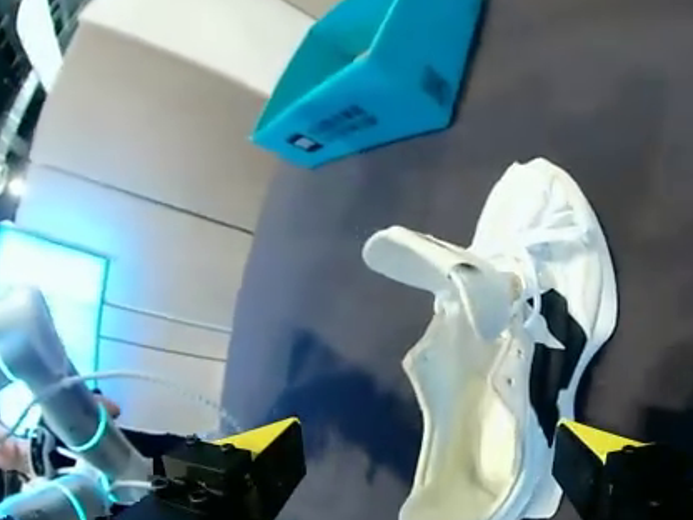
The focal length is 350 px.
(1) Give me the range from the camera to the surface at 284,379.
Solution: roughly 56.4 cm
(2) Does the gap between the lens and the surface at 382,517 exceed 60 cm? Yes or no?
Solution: no
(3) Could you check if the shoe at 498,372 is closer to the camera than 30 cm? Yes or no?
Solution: yes
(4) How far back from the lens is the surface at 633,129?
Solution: roughly 21.2 cm
